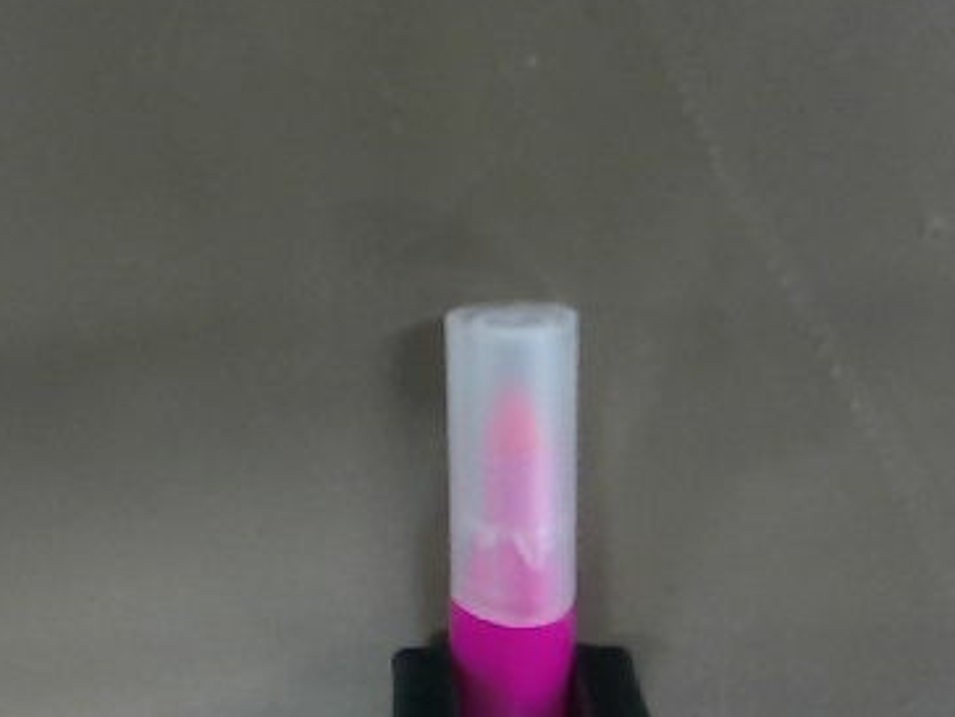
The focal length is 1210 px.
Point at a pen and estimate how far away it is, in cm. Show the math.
Pixel: (510, 353)
Endpoints: (452, 608), (573, 608)
Apparent size = 573 - 452 = 121 px
Physical size ~ 1.4 cm
Depth = focal length * physical size / apparent size = 1210 * 1.4 / 121 = 14.0 cm
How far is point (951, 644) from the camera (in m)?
0.15
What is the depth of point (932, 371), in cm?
14.4
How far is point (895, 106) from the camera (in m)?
0.14
